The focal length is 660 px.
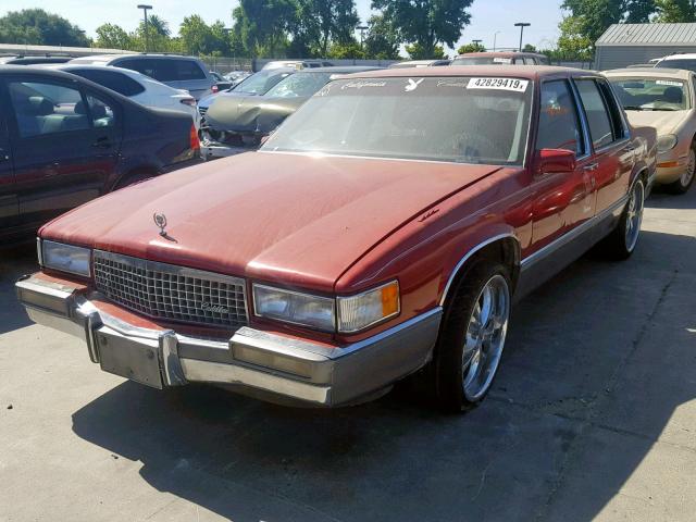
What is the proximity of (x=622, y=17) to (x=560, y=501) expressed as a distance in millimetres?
59818

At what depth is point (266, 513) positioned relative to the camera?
2.47 meters

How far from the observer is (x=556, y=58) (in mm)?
52125

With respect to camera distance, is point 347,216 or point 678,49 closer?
point 347,216

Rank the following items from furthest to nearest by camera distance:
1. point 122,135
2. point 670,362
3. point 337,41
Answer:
point 337,41 > point 122,135 > point 670,362

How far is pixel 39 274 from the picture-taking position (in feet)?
10.7

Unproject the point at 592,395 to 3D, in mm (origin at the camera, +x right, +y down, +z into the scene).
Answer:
(1233, 678, 3348)

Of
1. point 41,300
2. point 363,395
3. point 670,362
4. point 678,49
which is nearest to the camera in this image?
point 363,395

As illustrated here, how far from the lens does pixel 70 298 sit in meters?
2.97

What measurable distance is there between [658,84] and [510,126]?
6.53 metres

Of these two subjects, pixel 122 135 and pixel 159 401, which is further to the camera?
pixel 122 135

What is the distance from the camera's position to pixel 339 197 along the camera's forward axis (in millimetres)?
3068

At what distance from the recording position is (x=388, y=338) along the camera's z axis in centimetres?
250

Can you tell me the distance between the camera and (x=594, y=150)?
14.8ft

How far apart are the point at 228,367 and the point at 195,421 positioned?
78 centimetres

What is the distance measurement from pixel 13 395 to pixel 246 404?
121cm

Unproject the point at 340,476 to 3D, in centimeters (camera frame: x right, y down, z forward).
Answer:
(-3, 88, 270)

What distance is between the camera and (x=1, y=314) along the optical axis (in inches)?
177

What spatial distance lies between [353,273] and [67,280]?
1.55 meters

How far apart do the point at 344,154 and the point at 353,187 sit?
2.34 feet

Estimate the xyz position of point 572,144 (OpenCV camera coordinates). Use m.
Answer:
(1.43, -0.74, 4.21)

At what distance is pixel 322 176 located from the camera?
3.42 m
